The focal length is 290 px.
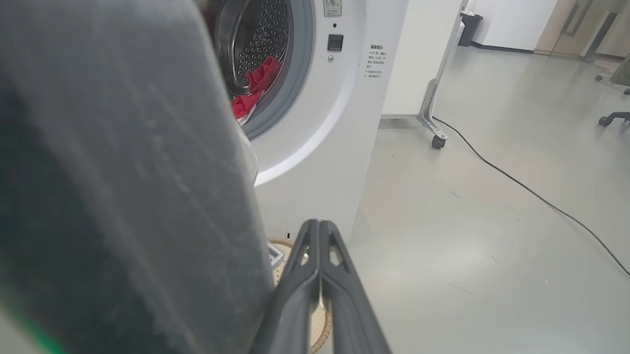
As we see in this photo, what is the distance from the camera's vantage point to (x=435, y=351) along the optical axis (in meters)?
0.571

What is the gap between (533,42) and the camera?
2796mm

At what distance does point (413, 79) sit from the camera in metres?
1.131

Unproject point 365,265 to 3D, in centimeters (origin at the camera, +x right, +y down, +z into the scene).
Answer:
(13.0, 22.5, 71.2)

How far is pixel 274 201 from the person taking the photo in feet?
1.793

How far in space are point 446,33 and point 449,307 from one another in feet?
2.868

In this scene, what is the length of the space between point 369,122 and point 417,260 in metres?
0.476

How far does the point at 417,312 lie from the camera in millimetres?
640

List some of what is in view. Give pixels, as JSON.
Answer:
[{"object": "white washing machine", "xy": [315, 148]}, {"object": "black cable", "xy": [554, 207]}]

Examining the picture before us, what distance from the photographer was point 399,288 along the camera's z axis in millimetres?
687

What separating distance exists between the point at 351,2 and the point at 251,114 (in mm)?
206

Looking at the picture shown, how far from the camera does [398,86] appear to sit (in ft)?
3.810

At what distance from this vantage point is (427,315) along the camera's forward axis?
638mm

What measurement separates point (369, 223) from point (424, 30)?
0.696 meters

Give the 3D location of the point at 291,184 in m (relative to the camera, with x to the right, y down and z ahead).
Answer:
(-0.043, 0.014, 0.526)
